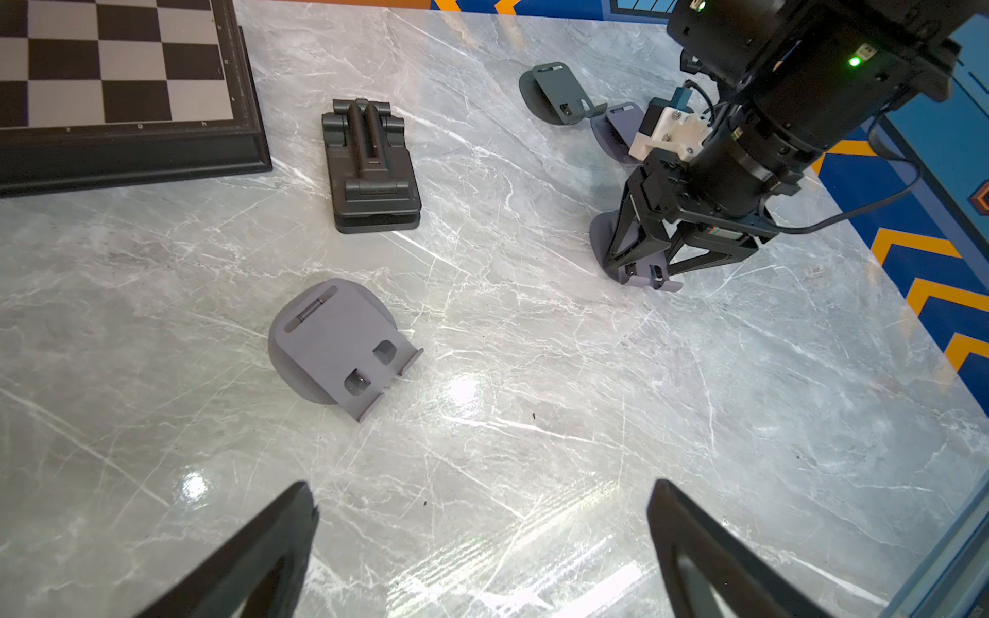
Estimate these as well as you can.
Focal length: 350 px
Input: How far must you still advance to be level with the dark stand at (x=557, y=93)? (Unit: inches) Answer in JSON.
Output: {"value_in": 15.4}
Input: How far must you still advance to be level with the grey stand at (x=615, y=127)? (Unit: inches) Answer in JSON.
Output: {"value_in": 15.0}
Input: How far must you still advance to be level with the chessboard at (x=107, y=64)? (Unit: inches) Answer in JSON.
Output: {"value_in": 8.6}
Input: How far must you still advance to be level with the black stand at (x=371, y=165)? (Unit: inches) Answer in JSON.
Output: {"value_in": 8.9}
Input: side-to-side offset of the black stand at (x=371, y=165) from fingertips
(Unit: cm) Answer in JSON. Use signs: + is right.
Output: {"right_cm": -8.7}
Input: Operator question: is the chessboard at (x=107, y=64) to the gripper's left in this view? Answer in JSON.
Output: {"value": true}
